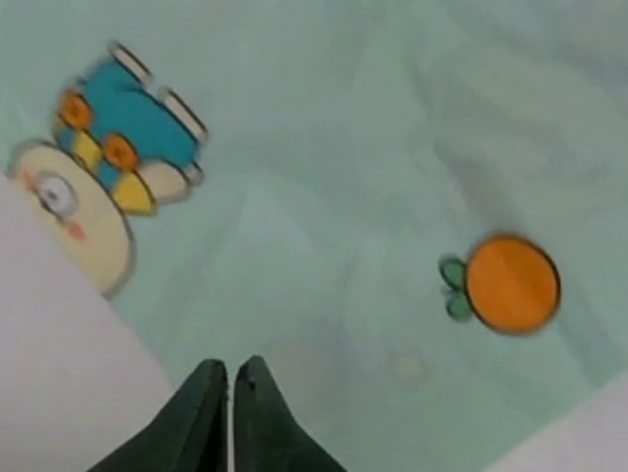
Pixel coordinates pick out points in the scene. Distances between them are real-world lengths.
measured distance the spot at pixel <393, 248> to the spot at pixel <115, 141>: 12 cm.
direct distance the spot at pixel <121, 137>–the spot at pixel <579, 139>: 17 cm.
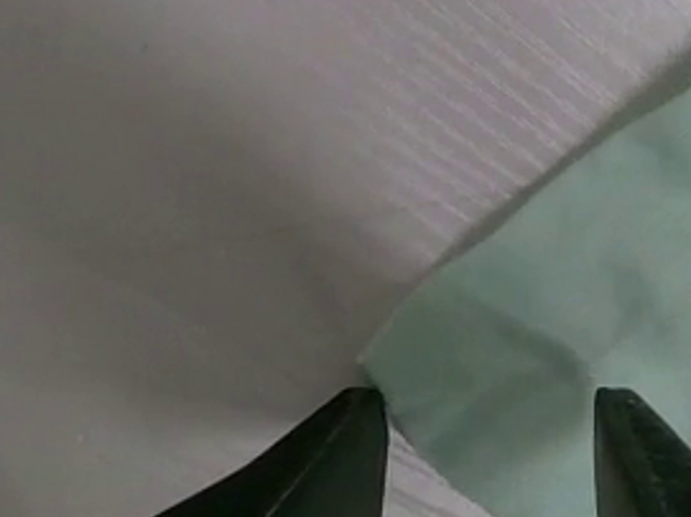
measured distance the spot at pixel <274, 205> to the spot at pixel <325, 87>: 2 cm.
direct distance the spot at pixel <353, 429>–the spot at pixel <646, 227>: 5 cm.
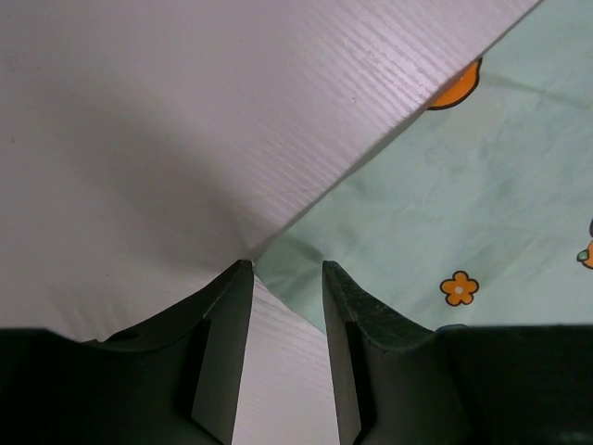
measured distance the spot at pixel <547, 130> to the spot at pixel <95, 62>: 17 cm.
direct distance the spot at pixel <255, 107>–the spot at pixel <133, 235>: 7 cm.
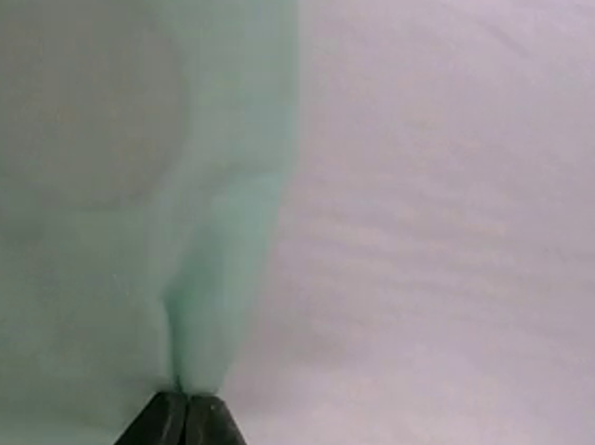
measured distance the spot at pixel <488, 412> to the spot at pixel <317, 93>: 7 cm.
direct distance the spot at pixel <574, 370>–the spot at pixel <393, 266>: 4 cm.
